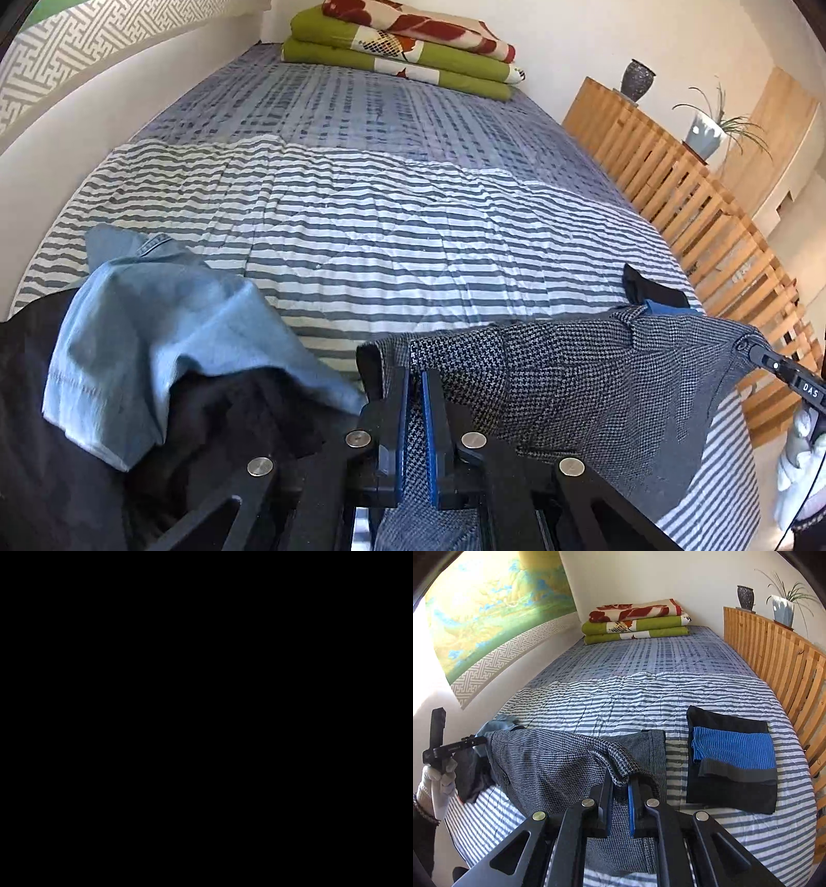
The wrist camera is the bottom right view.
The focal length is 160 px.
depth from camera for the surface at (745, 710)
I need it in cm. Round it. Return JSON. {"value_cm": 37}
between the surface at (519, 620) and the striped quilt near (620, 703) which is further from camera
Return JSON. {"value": "surface at (519, 620)"}
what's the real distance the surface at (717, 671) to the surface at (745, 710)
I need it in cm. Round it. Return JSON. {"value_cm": 28}
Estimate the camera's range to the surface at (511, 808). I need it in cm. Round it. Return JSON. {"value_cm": 31}
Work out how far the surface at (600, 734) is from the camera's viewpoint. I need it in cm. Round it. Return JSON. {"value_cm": 43}
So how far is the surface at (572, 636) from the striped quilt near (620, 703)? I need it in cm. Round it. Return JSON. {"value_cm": 135}
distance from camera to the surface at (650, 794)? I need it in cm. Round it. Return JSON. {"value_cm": 9}
